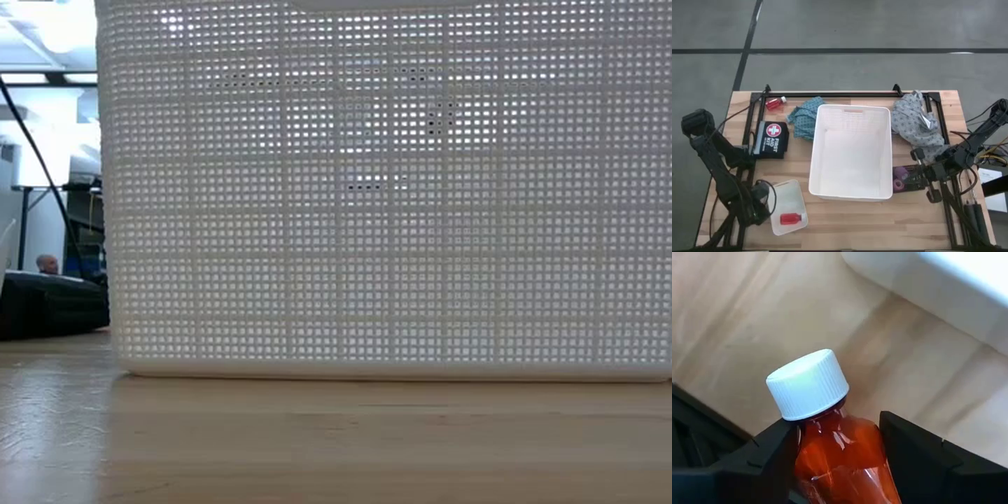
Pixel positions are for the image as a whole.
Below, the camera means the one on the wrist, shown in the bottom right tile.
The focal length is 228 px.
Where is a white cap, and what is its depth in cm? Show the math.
Pixel: (807, 384)
Opposite edges: (775, 401), (841, 371)
Apparent span = √((841 − 775)² + (401 − 371)²) = 72 px
Actual span ≈ 2.9 cm
Distance = focal length × actual span / apparent span = 228 × 2.9 / 72 = 9.2 cm
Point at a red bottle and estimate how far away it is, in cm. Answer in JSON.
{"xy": [844, 457], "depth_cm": 8.9}
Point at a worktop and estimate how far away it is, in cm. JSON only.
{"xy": [720, 335], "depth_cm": 11.3}
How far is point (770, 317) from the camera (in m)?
0.110
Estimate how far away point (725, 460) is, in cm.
6.1
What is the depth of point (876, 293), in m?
0.107
